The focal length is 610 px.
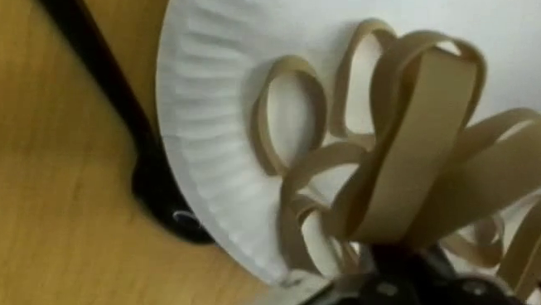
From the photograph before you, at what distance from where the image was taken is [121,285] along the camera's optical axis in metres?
0.301

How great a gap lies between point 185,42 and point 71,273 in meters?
0.140

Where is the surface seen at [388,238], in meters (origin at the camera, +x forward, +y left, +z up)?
(0.147, -0.029, -0.021)

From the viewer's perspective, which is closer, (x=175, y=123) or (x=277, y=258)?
(x=175, y=123)

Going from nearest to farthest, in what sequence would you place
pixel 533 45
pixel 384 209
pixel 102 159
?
pixel 384 209 → pixel 533 45 → pixel 102 159

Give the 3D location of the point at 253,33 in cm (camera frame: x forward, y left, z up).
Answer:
(23.1, 0.6, 4.4)

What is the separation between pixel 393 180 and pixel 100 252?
0.191 m

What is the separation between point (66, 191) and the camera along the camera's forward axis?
27.5 centimetres

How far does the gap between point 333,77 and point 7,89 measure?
0.131 m

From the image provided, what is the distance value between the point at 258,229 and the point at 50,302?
120 millimetres

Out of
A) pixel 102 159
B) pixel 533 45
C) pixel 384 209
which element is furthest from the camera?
pixel 102 159

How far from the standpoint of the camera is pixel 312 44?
234 millimetres

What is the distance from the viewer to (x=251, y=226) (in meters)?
0.268

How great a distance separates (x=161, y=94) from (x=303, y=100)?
5.5 centimetres

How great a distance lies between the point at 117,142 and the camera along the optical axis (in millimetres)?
261

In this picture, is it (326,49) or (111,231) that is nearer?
(326,49)

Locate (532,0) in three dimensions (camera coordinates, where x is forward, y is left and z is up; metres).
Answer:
(0.222, -0.095, 0.055)

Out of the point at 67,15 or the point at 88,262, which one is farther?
the point at 88,262

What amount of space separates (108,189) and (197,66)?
0.077 metres

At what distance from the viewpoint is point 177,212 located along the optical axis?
0.268 meters

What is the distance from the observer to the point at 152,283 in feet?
0.982

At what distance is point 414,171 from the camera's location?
139 millimetres

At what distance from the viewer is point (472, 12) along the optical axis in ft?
0.739
